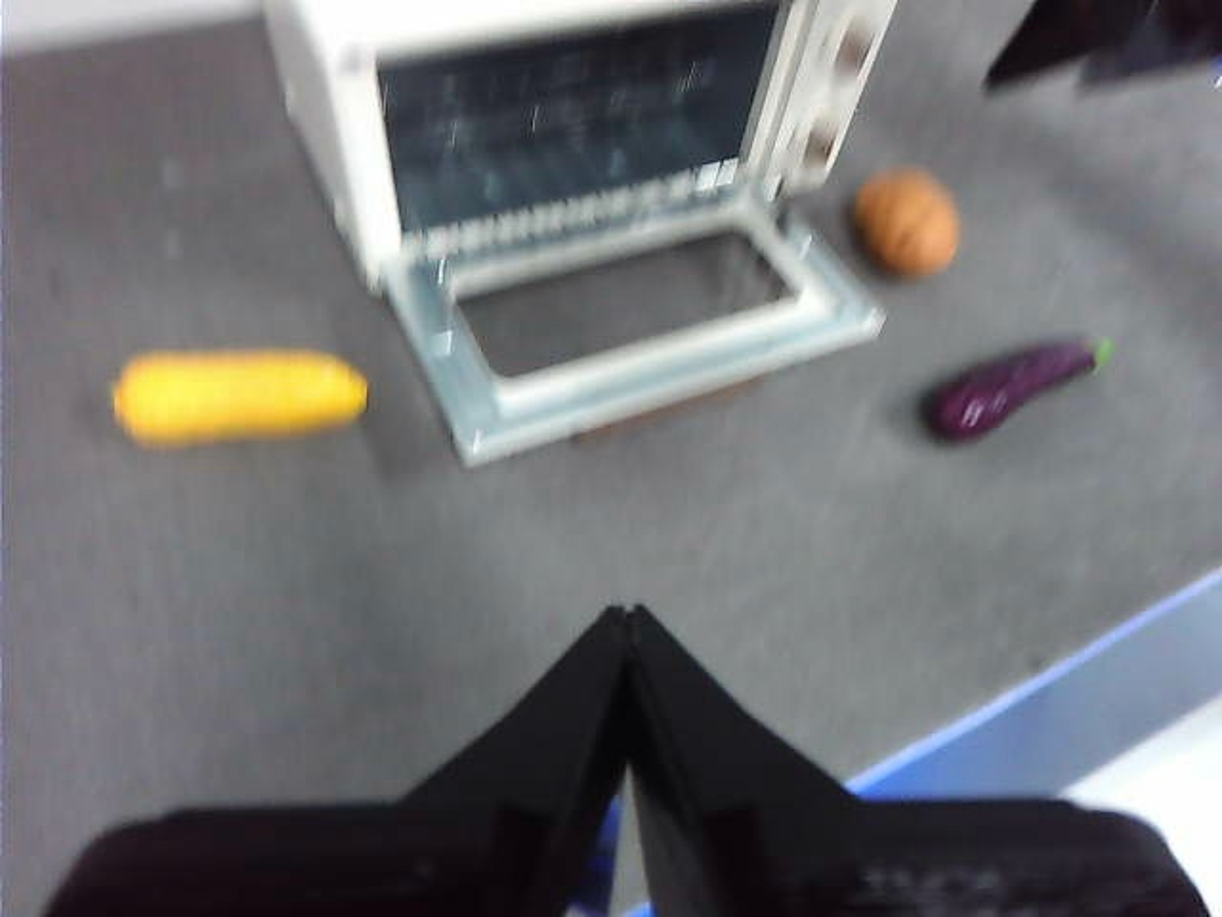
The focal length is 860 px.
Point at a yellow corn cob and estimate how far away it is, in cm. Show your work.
Pixel: (176, 400)
Endpoints: (239, 352), (241, 436)
Size in the image = sqrt((241 - 239)**2 + (436 - 352)**2) = 84 px
Actual size ~ 4.9 cm
Distance from the camera = focal length * actual size / size in the image = 860 * 4.9 / 84 = 50.2 cm
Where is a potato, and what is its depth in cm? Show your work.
Pixel: (905, 211)
Endpoints: (895, 171), (921, 275)
Size in the image = sqrt((921 - 895)**2 + (275 - 171)**2) = 107 px
Actual size ~ 8.1 cm
Distance from the camera = focal length * actual size / size in the image = 860 * 8.1 / 107 = 65.1 cm
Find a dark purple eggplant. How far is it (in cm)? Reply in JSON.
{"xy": [969, 405], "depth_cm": 55.7}
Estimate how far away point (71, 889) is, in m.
0.053
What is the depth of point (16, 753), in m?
0.420
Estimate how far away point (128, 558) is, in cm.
47.8
